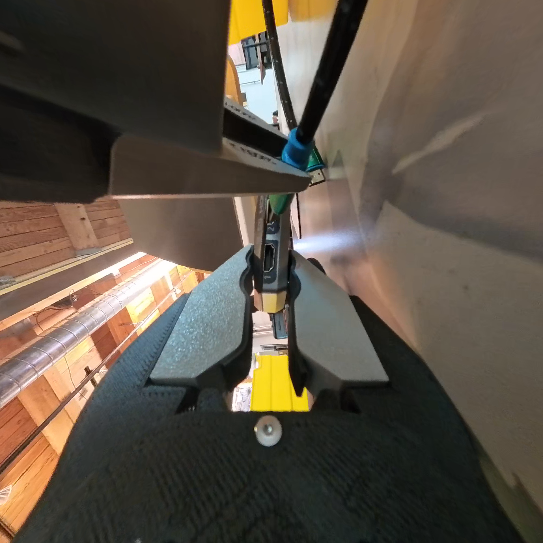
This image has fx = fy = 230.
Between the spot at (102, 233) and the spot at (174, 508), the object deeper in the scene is the spot at (102, 233).
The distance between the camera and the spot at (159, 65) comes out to 4 centimetres.
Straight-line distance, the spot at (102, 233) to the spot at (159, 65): 432 centimetres.
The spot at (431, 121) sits 5 centimetres from the camera.
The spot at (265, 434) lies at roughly 5 centimetres from the camera.
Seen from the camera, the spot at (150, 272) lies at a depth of 321 centimetres.
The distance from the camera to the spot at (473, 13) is 4 centimetres.
